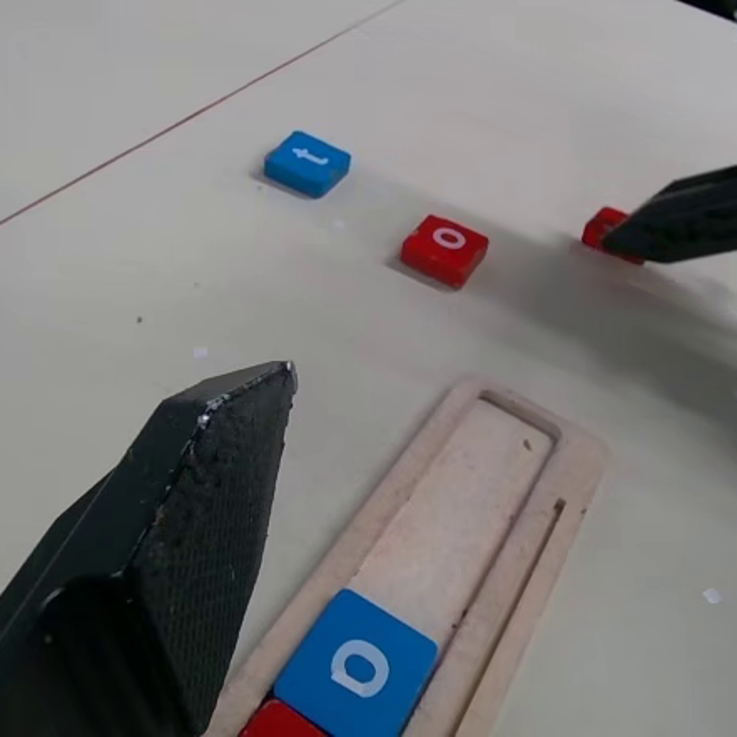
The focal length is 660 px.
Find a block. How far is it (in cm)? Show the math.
Pixel: (355, 677)
Edges: (304, 638), (413, 707)
Span in pixels = √((413 − 304)² + (707 − 638)²) = 129 px
Real span ≈ 3.1 cm
Depth = focal length × real span / span in pixels = 660 × 3.1 / 129 = 15.9 cm
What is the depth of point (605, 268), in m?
0.300
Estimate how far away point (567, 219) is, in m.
0.317
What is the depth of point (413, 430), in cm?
21.5
